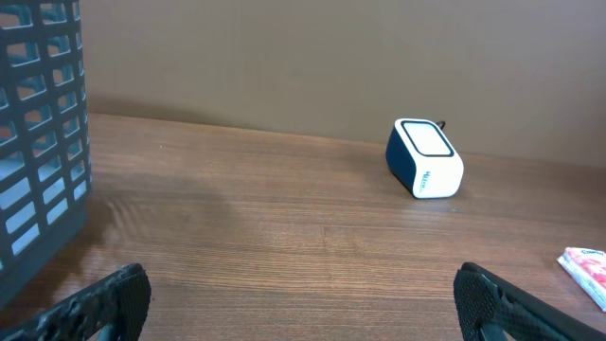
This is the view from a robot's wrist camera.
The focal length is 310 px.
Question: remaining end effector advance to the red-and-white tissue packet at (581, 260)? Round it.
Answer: 21 cm

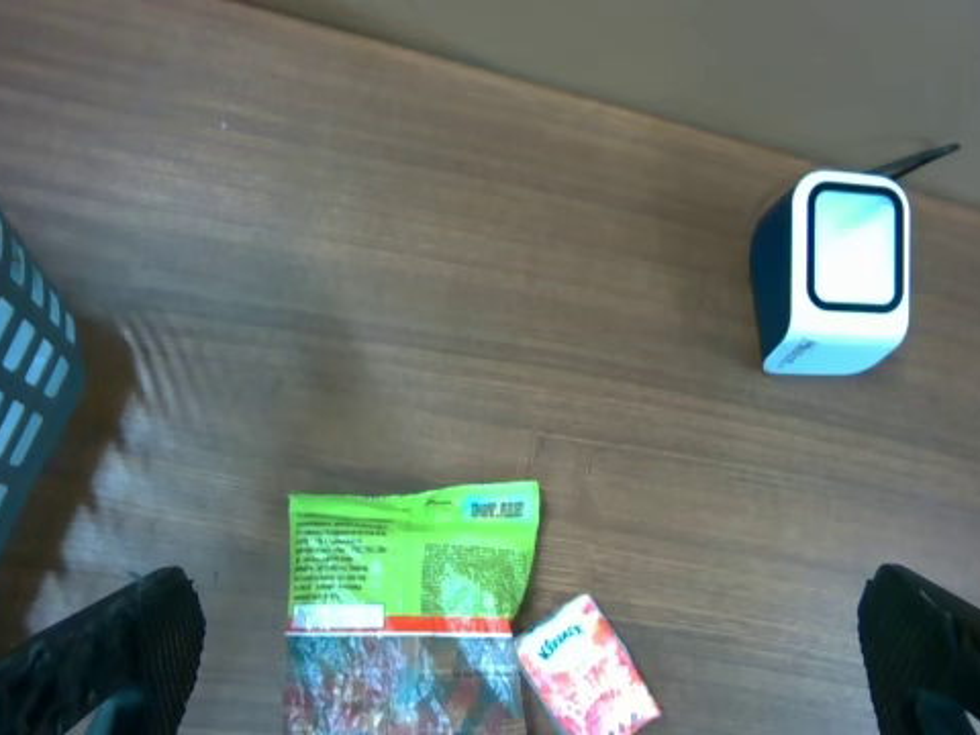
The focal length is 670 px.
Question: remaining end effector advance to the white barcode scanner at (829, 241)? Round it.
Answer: 35 cm

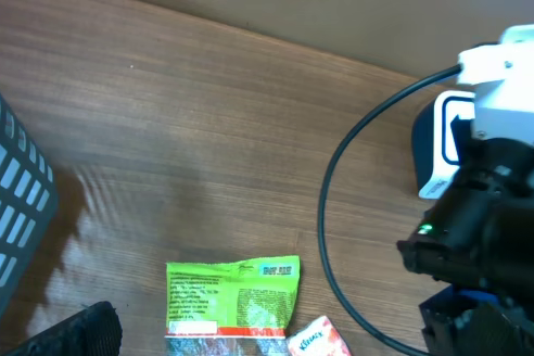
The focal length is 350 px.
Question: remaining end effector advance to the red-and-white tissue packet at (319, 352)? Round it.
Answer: 18 cm

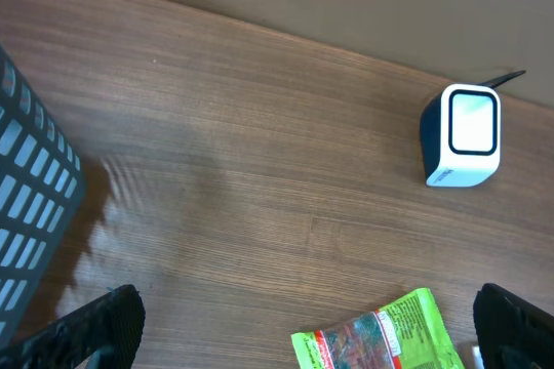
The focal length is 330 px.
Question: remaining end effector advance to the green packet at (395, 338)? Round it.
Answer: 19 cm

